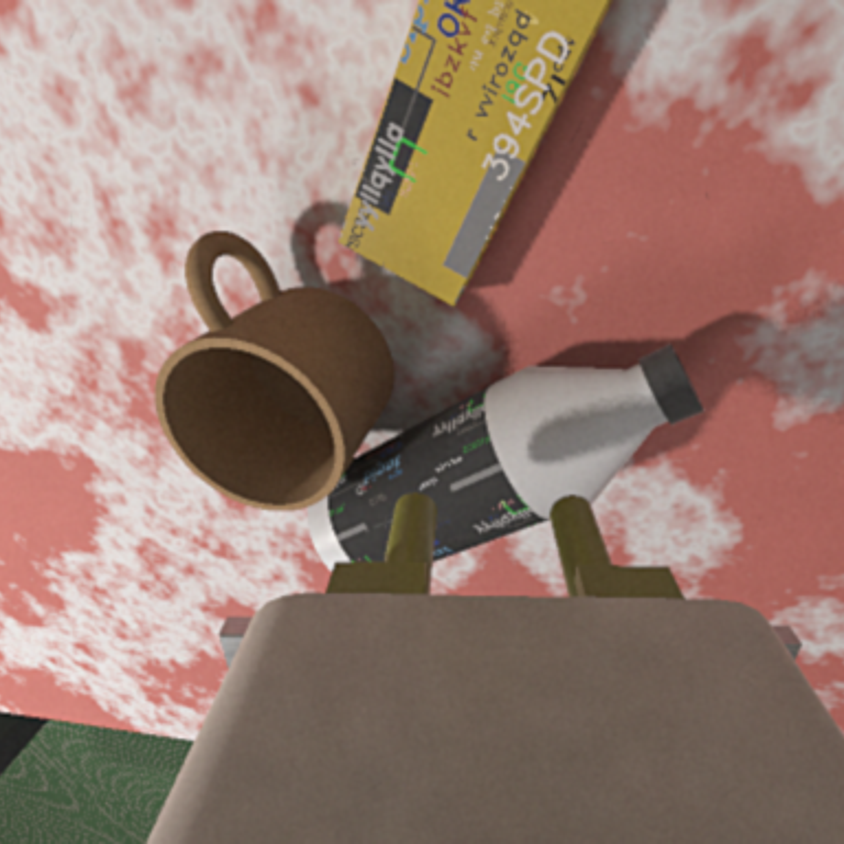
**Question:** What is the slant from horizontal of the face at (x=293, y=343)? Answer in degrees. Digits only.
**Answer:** 90

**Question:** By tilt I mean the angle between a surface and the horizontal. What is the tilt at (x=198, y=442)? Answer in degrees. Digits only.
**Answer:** 90

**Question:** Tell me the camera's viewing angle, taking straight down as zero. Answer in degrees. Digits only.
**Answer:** 35

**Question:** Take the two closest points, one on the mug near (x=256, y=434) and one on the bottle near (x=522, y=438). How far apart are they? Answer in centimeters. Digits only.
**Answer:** 0.4

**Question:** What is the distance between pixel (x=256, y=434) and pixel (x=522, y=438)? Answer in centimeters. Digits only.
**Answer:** 14.6

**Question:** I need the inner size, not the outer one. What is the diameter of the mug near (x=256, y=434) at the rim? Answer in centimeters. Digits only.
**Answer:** 7.7

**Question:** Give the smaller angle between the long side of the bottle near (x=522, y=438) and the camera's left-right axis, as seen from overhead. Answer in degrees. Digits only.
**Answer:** 37

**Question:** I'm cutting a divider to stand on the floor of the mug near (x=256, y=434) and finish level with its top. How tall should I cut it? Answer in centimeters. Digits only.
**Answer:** 6.7

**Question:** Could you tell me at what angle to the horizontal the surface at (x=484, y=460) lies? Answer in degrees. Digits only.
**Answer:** 32

